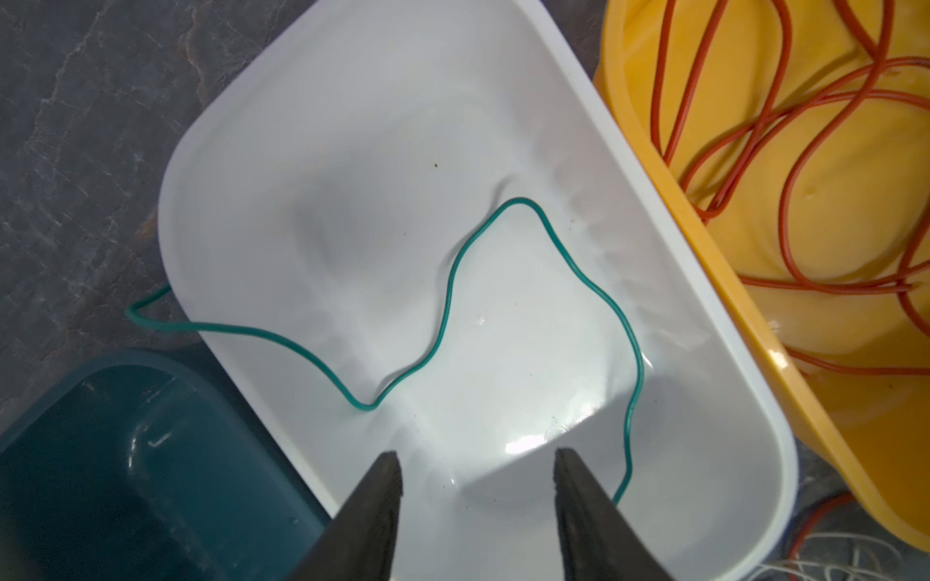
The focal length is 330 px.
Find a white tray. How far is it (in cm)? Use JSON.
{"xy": [579, 100], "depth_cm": 10.5}
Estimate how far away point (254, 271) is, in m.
0.15
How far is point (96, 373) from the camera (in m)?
0.14
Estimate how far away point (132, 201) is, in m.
0.19
